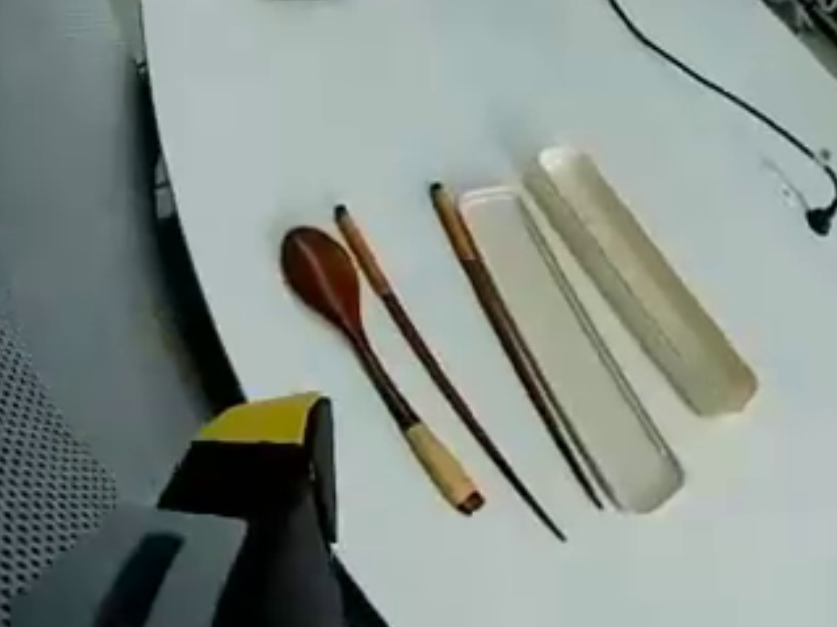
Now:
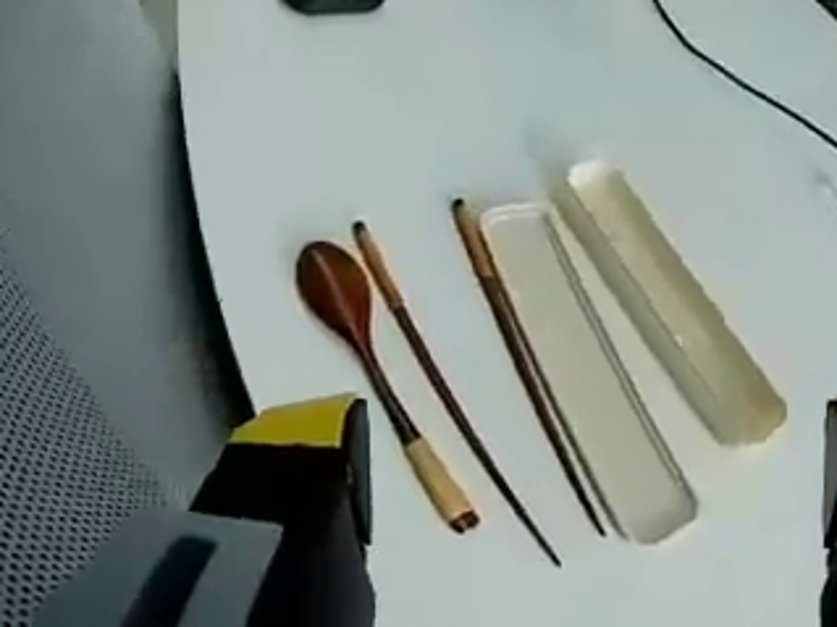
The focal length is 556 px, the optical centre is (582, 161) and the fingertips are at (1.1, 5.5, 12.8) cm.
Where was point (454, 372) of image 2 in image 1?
[447, 355]
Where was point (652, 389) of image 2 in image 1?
[632, 366]
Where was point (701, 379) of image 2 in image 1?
[678, 354]
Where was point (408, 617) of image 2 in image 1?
[418, 603]
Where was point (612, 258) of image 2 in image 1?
[587, 241]
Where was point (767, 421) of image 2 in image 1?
[739, 392]
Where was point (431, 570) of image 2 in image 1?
[439, 551]
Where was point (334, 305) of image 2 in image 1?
[321, 292]
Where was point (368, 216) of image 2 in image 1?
[349, 200]
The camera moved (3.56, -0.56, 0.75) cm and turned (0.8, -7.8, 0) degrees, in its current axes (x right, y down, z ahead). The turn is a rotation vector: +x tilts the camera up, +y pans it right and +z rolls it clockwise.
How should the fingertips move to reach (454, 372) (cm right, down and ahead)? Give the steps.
In image 1: (447, 355)
Lens distortion: significant, but it mostly cancels in the depth
With the camera's turn undone = (447, 355) rotated by (-0.8, 7.8, 0) degrees = (525, 359)
Parallax in x = 525 - 454 = 71 px
Pixels from centre = 525 - 582 = -57 px
Depth = (focal length * move right - pixels from centre * move ahead) / parallax = (556 * 3.56 - (-57) * 0.75) / 71 = (1979.36 - (-42.75)) / 71 = 2022.11 / 71 = 28.5 cm
Right of the camera ≈ -7.0 cm
Down from the camera ≈ 11.6 cm
Offset = (right, down, depth) - fingertips = (-7.0, 11.6, 28.5) - (1.1, 5.5, 12.8) = (-8.1, 6.1, 15.7) cm
Between the fingers? no
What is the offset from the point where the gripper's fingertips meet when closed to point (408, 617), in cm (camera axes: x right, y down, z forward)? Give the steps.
In image 1: (418, 603)
Lens distortion: too large to triangulate
Depth ≈ 18.9 cm
Right of the camera ≈ -8.4 cm
Down from the camera ≈ 21.9 cm
Offset = (right, down, depth) - fingertips = (-8.4, 21.9, 18.9) - (1.1, 5.5, 12.8) = (-9.5, 16.4, 6.1) cm
Between the fingers? no
